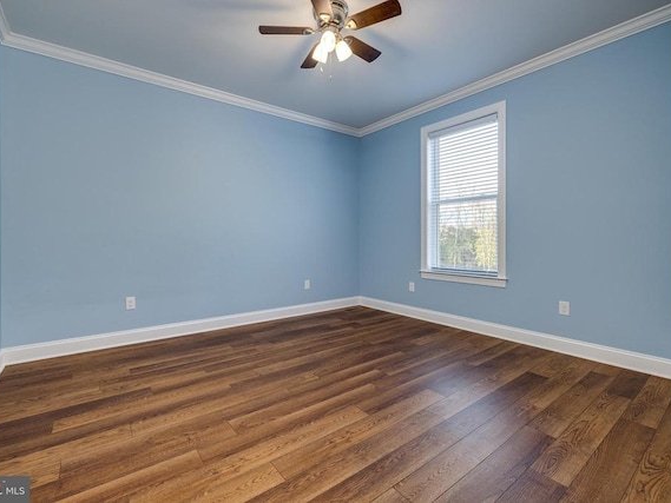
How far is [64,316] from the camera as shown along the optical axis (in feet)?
8.51

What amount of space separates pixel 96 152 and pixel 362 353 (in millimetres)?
2918

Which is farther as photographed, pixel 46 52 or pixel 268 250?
pixel 268 250

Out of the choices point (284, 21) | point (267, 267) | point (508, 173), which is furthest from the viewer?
point (267, 267)

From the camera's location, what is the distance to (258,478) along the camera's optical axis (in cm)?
128

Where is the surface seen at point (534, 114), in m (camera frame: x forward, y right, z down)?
(2.92, 1.79, -1.23)

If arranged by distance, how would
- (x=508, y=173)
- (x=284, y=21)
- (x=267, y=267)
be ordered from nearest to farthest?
1. (x=284, y=21)
2. (x=508, y=173)
3. (x=267, y=267)

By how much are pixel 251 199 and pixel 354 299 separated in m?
2.08

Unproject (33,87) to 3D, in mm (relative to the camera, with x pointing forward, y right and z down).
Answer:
(2472, -2433, -1318)

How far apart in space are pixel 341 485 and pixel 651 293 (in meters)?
2.59

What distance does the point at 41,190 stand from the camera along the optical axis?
2.50m

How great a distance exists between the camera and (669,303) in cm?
229

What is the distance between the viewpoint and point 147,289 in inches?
118

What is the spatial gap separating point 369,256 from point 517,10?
3.02 meters

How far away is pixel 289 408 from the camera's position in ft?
6.00

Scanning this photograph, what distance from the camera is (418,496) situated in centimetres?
122

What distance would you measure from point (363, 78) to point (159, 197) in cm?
233

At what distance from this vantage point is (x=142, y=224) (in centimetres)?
295

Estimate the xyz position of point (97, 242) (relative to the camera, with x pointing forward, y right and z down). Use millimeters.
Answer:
(2735, -2110, -83)

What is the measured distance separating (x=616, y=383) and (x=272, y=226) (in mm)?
3328

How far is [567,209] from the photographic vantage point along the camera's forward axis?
2755mm

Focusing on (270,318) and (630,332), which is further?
(270,318)

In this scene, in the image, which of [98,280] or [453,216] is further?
[453,216]
